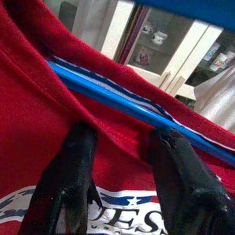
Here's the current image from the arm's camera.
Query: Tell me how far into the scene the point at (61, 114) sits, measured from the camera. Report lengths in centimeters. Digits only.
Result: 8.6
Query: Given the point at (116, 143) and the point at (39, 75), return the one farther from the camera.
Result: point at (116, 143)
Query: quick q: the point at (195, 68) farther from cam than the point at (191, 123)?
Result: yes
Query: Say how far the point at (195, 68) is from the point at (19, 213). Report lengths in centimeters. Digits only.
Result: 92.8
